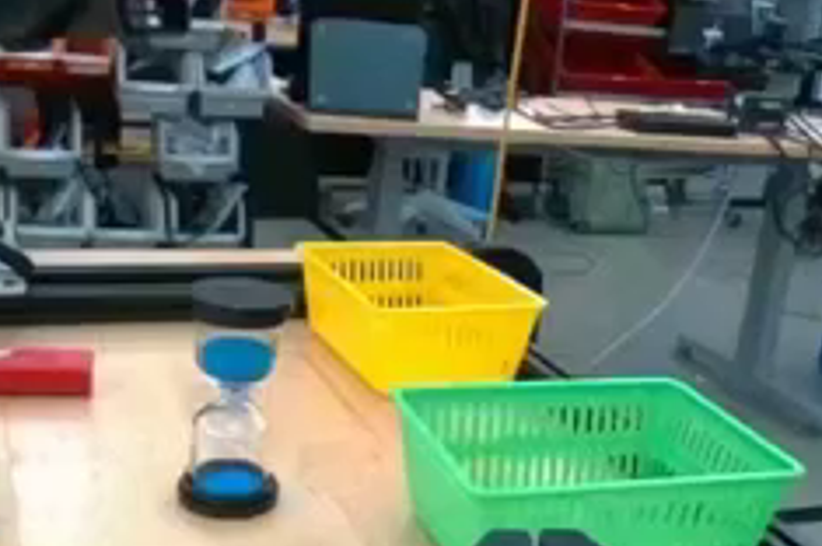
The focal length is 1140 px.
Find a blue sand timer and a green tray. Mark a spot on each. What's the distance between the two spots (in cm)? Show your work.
Blue sand timer: at (211, 495), depth ≈ 50.7 cm
Green tray: at (529, 460), depth ≈ 54.3 cm
Offset in the image plane ≈ 14.6 cm
Depth offset = 54.3 − 50.7 = 3.6 cm
Total distance = √(offset in the image plane² + depth offset²) = √(14.6² + 3.6²) = 15.0 cm
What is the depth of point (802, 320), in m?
3.761
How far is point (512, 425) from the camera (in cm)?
53.8
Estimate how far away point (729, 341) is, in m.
3.586
